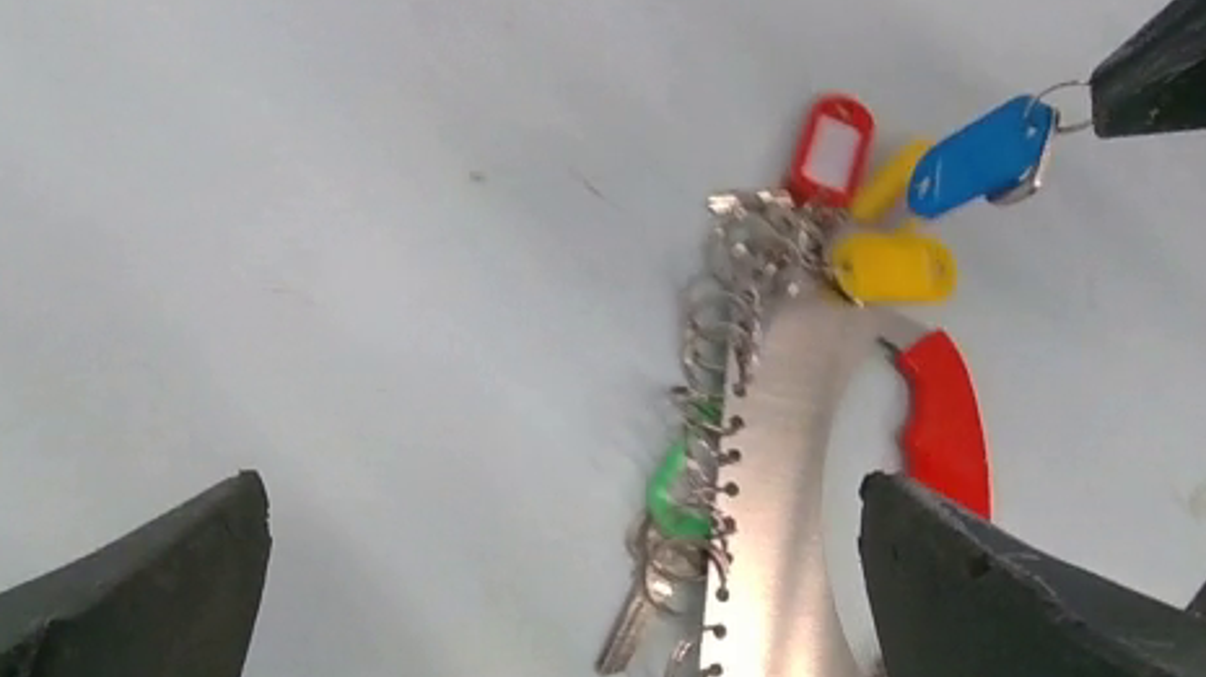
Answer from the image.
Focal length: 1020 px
If your eyes travel up the frame, which of the blue tag at pixel <992, 154> or the yellow tag at pixel <883, 268> is the final one they meet?

The blue tag.

For someone looking through this camera's viewfinder, is the blue tag at pixel <992, 154> on their right or left?

Right.

Measuring distance in pixels from the image's bottom edge, which of the blue tag at pixel <992, 154> or the yellow tag at pixel <883, 268> is closer?

The yellow tag.

